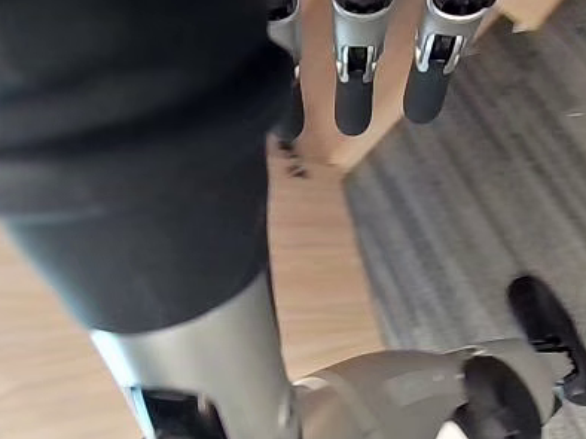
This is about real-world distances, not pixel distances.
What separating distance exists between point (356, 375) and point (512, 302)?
1.717ft

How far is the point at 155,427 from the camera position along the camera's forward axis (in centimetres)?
11.2

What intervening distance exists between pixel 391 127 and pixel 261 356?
2.886ft

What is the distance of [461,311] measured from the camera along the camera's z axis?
778mm

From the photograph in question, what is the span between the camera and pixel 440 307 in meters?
0.810

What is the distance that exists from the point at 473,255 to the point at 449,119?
24.9cm

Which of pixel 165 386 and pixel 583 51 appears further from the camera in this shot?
pixel 583 51

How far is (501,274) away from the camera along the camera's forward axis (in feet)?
2.373

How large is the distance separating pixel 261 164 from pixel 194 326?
0.140ft

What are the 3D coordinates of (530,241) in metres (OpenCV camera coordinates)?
(0.366, 0.035, 0.691)

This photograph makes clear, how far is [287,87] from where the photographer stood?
6.3 centimetres

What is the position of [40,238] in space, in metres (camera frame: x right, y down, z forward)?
(-0.031, 0.002, 0.055)

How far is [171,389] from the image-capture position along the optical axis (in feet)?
0.339

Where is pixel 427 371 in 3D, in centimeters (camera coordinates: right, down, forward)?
(9.1, 10.3, 30.3)

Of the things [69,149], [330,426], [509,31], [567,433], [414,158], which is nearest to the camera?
[69,149]

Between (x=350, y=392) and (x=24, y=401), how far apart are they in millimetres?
421

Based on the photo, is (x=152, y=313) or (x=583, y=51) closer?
(x=152, y=313)

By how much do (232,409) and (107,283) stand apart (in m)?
0.064

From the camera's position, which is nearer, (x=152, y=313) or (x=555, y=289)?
(x=152, y=313)

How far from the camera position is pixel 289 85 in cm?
6.6

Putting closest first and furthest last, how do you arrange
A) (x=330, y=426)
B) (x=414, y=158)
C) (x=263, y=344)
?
(x=263, y=344), (x=330, y=426), (x=414, y=158)

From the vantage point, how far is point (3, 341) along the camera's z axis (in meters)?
0.507

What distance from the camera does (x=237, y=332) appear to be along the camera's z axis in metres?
0.099
